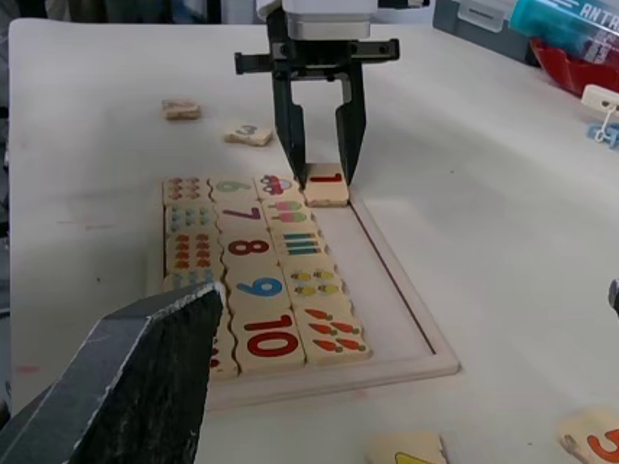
<question>In this picture, how far from the camera is point (424, 171) (m)? Tell me briefly.</question>
<answer>Somewhere near 0.409 m.</answer>
<question>Let me check the distance from point (294, 304) to point (489, 3). Give it in m. Tell me briefly.</question>
<answer>Estimated: 0.661 m.</answer>
<question>what is distance between point (337, 182) and point (58, 130)
Give it in m. Tell me briefly.</question>
<answer>About 0.227 m.</answer>
<question>distance from camera to point (489, 3) (m)? Tell me briefly.</question>
<answer>Close to 0.767 m.</answer>
